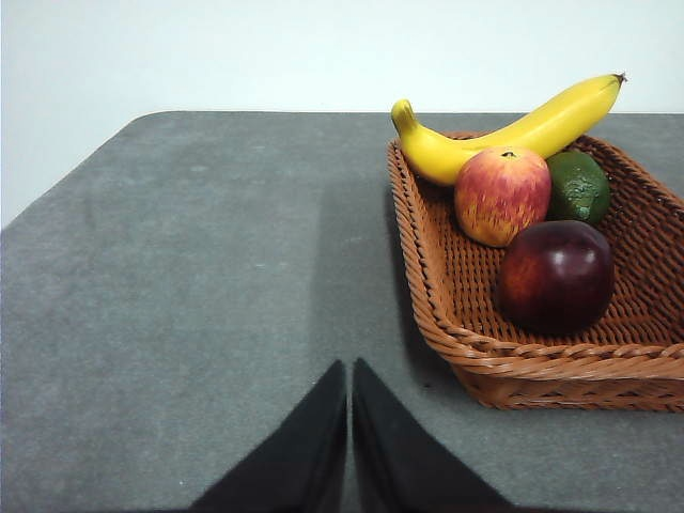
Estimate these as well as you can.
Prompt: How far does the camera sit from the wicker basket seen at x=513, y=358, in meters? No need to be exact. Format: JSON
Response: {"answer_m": 0.21}

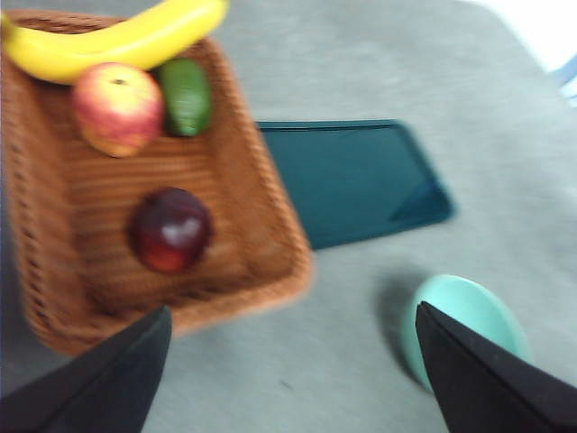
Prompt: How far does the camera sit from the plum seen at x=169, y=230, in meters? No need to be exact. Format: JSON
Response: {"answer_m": 0.29}

